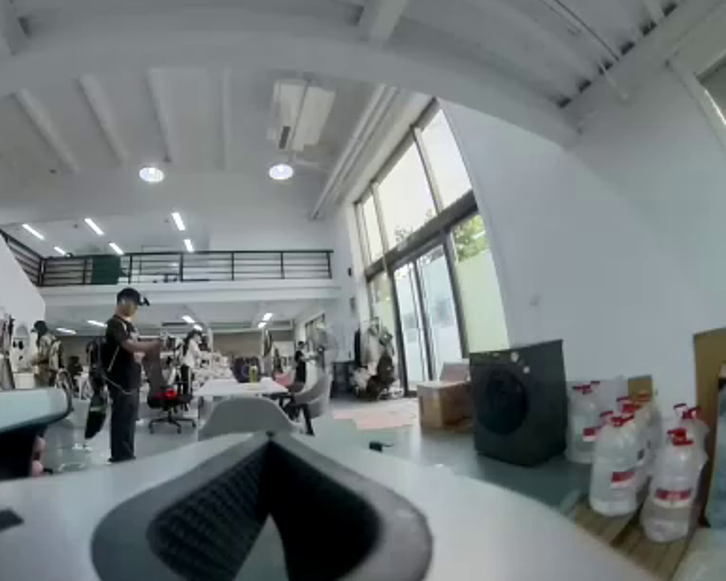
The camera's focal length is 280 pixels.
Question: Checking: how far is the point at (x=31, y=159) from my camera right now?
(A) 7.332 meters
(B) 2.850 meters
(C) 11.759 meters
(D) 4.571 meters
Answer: B

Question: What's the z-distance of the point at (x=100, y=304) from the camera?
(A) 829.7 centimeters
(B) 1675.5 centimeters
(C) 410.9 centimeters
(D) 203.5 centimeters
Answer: C

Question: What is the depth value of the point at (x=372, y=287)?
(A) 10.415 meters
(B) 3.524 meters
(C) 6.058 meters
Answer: C

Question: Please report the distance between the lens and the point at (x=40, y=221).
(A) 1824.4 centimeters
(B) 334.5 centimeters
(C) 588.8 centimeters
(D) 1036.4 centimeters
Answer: B

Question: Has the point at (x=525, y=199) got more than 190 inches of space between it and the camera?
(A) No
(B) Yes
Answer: A

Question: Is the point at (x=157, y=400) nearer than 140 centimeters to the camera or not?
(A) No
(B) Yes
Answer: A

